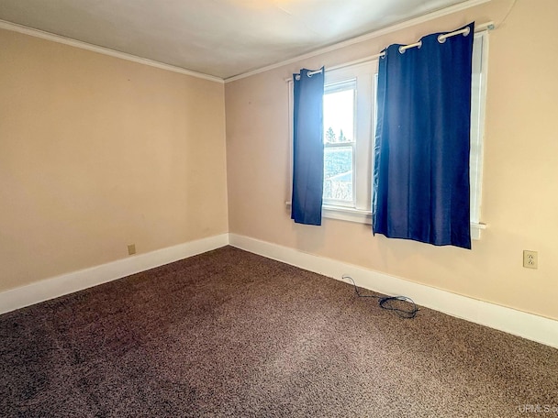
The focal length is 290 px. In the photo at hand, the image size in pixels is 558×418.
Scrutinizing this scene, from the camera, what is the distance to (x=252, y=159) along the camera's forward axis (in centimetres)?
369

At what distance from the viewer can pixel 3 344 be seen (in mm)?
1982

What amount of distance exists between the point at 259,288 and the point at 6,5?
2880 millimetres

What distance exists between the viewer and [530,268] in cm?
198

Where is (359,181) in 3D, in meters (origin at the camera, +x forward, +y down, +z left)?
(2.73, -0.26, -0.75)

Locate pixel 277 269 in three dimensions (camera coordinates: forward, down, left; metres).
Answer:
(3.25, 0.68, 0.01)

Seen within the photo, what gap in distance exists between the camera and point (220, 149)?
396 cm

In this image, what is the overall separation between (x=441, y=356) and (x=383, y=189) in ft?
4.19

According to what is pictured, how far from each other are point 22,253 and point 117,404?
180 centimetres

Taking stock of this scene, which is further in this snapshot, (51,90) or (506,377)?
(51,90)

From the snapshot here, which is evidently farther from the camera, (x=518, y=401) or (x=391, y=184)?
(x=391, y=184)

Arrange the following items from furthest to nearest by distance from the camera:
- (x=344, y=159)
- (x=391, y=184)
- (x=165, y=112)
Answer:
(x=165, y=112) > (x=344, y=159) > (x=391, y=184)

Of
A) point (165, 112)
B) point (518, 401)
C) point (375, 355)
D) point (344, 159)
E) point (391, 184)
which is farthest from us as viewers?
point (165, 112)

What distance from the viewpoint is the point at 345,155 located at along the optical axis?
9.25ft

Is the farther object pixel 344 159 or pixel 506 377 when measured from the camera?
pixel 344 159

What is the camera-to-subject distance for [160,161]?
3342 millimetres

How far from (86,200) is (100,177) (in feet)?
0.84

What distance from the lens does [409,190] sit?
91.4 inches

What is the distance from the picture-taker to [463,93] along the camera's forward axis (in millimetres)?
2007

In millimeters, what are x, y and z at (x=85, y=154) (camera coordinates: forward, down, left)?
(2769, -519, 1834)

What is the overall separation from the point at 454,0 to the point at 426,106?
70 cm

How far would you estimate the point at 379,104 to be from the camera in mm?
2441

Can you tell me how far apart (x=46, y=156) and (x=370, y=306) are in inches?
121
